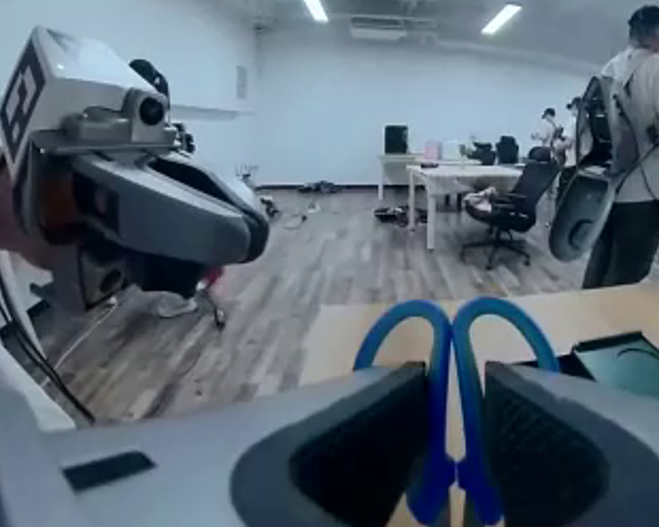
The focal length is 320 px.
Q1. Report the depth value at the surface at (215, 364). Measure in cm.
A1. around 181.2 centimeters

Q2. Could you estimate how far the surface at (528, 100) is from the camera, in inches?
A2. around 174.6 inches

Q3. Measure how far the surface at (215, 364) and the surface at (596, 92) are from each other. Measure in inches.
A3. around 90.6 inches

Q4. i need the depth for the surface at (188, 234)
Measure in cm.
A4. around 15.3 centimeters

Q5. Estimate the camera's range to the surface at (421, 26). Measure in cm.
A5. around 429.4 centimeters

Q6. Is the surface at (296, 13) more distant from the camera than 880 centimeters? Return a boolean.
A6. false

